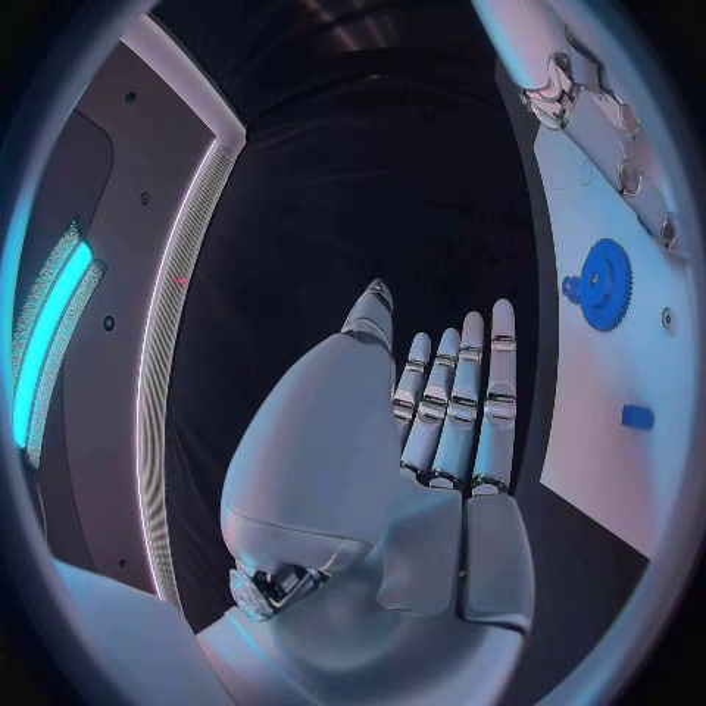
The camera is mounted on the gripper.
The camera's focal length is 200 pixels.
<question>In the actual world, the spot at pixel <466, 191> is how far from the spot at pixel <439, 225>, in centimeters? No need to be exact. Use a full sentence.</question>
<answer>The direct distance between the spot at pixel <466, 191> and the spot at pixel <439, 225> works out to 19 cm.</answer>
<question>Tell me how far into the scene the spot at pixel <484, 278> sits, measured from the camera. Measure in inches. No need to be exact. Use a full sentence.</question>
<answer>The spot at pixel <484, 278> lies at roughly 21 in from the camera.</answer>
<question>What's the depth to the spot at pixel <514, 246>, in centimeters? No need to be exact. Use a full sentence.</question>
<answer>The camera is separated from the spot at pixel <514, 246> by 51 cm.</answer>
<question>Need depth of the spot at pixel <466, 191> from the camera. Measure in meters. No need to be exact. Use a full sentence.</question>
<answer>The camera is separated from the spot at pixel <466, 191> by 0.59 m.</answer>
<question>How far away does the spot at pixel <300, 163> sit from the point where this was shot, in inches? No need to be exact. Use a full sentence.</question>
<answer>In camera coordinates, the spot at pixel <300, 163> has a depth of 34 in.</answer>
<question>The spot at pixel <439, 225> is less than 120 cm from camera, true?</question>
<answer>Yep</answer>
